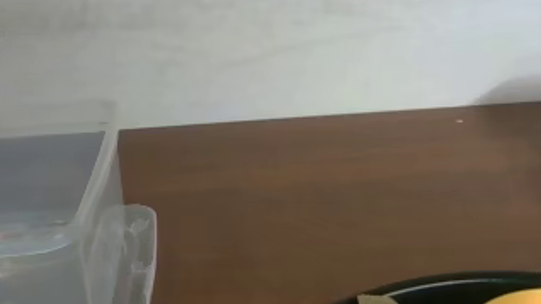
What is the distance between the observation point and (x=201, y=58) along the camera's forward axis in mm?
600

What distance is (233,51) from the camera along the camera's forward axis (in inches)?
23.62

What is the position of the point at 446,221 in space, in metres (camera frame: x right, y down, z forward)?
(0.136, 0.055, 0.436)

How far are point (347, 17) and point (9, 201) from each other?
377 millimetres

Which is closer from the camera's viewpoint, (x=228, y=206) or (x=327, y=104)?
(x=228, y=206)

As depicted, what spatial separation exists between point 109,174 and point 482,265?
0.258 metres

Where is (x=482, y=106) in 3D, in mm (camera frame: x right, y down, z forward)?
(236, -50, 639)

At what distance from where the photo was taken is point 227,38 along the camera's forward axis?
1.946 ft

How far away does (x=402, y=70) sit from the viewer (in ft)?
2.037

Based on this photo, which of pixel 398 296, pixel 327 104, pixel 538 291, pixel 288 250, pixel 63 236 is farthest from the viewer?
pixel 327 104

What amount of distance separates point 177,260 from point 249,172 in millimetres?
143

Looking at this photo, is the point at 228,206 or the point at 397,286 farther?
the point at 228,206

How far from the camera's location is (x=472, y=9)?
59.8 cm

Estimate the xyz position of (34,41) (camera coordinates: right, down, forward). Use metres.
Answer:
(-0.251, -0.117, 0.581)

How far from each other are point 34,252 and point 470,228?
1.037 feet

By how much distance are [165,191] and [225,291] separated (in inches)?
5.99

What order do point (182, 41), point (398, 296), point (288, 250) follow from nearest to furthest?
point (398, 296), point (288, 250), point (182, 41)

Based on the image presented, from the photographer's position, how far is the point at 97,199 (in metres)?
0.296

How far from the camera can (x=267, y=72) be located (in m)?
0.612

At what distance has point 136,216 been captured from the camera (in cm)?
43.9

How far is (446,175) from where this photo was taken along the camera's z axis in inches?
19.68

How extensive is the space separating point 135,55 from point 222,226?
24.9cm

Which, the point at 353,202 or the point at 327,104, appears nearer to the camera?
the point at 353,202
